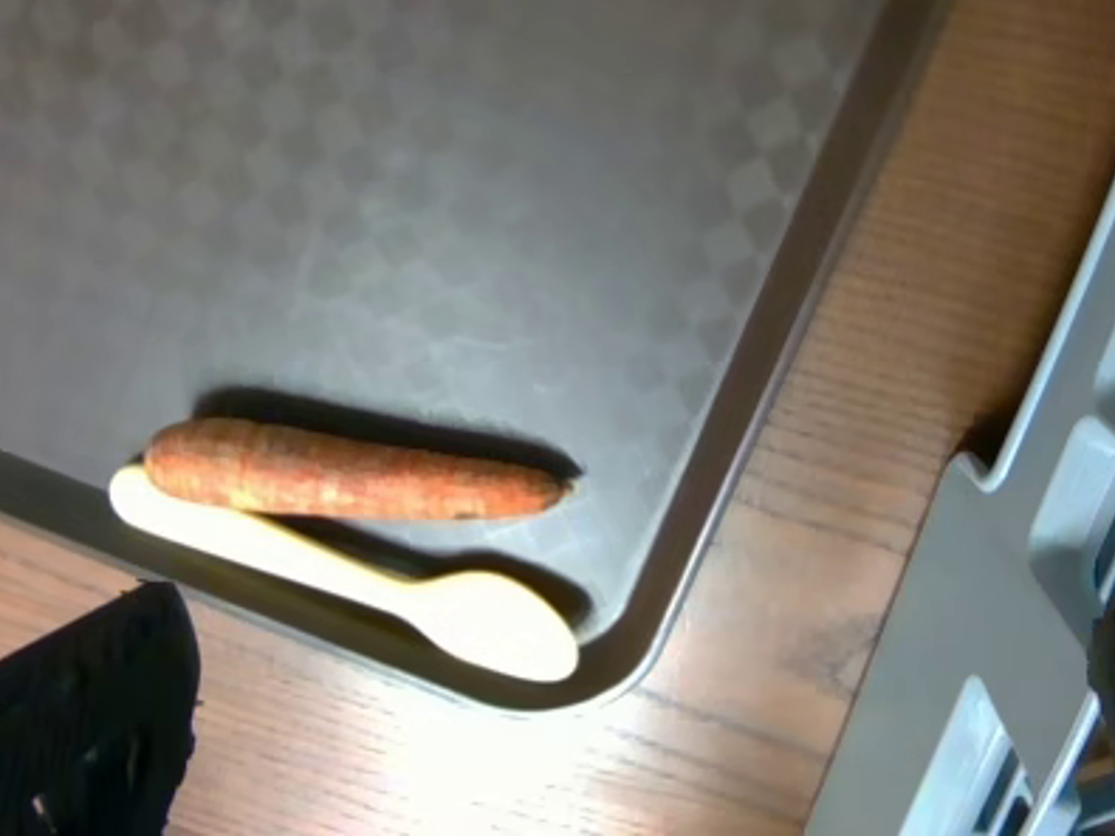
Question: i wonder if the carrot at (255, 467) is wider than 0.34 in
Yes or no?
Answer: yes

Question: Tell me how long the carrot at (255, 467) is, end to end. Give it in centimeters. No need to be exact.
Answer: 12 cm.

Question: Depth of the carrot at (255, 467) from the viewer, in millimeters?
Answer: The carrot at (255, 467) sits about 267 mm away.

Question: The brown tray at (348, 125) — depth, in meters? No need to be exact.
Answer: Around 0.26 m.

